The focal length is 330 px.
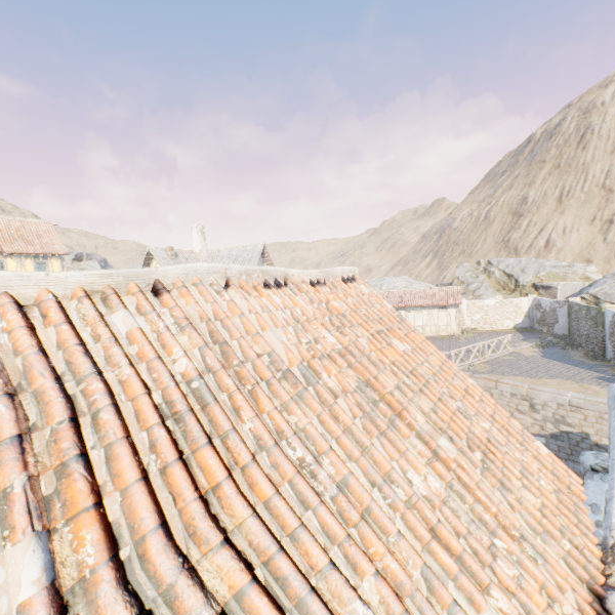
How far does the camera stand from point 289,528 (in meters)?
1.74

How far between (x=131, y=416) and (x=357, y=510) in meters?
1.46

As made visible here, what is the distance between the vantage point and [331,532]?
1.85 m

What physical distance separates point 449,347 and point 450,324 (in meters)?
5.73

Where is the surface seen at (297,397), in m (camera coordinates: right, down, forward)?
(-0.08, 0.71, 2.59)

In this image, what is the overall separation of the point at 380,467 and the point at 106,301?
231cm

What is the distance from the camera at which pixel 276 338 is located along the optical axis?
117 inches

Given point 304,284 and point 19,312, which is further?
point 304,284

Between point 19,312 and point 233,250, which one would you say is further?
point 233,250

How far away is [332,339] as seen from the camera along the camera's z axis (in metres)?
3.51

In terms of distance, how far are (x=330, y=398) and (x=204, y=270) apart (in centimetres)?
162

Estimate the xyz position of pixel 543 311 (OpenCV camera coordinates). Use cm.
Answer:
(2098, 35, 2899)

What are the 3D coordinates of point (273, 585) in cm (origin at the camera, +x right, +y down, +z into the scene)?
(-16, 130, 152)

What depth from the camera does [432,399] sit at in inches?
148

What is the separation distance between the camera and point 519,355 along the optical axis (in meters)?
21.9

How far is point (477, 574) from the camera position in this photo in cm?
217

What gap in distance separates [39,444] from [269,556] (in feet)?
3.84

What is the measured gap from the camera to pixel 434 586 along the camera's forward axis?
6.43 ft

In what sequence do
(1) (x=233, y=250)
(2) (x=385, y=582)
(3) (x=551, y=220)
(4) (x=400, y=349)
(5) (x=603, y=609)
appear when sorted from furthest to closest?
1. (3) (x=551, y=220)
2. (1) (x=233, y=250)
3. (4) (x=400, y=349)
4. (5) (x=603, y=609)
5. (2) (x=385, y=582)

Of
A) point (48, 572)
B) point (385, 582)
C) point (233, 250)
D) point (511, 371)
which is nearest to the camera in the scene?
point (48, 572)

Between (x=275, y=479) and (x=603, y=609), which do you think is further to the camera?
(x=603, y=609)

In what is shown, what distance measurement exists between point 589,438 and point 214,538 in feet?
59.3

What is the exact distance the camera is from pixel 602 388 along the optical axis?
49.0ft
